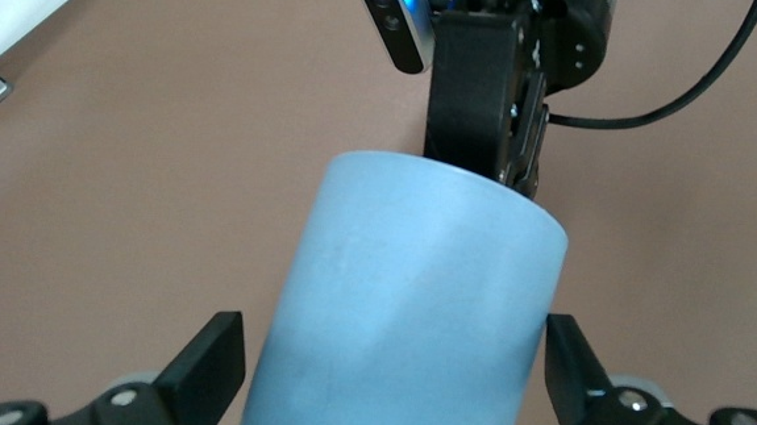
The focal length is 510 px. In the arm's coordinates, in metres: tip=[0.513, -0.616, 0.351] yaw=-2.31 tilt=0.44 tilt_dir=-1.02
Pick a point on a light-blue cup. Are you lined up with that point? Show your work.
Light-blue cup: at (410, 319)
Where the gripper would land: (393, 344)
Error right in the image ≈ 0.002 m
Error up in the image ≈ 0.007 m
Image right, in the arm's axes = (cos(yaw), sin(yaw)) = (cos(-2.31), sin(-2.31)) = (-0.674, -0.739)
Image up, in the arm's axes = (-sin(yaw), cos(yaw)) = (0.739, -0.674)
Move = error right × image right + error up × image up = 0.002 × (-0.674, -0.739) + 0.007 × (0.739, -0.674) = (0.004, -0.006) m
Goal = tip + move = (0.513, -0.616) + (0.004, -0.006) = (0.517, -0.622) m
Distance to move = √(0.004² + (-0.006)²) = 0.007 m
Lined up (within 0.02 m)? 0.007 < 0.02, so yes
